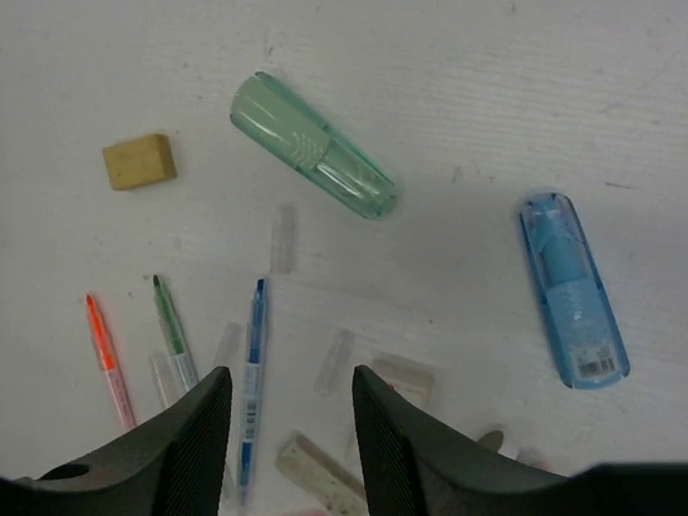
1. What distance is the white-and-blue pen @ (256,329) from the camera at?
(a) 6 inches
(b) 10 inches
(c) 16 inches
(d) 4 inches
b
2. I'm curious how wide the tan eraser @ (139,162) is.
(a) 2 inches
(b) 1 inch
b
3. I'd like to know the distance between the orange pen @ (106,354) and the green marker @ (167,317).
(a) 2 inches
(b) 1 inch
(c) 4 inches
a
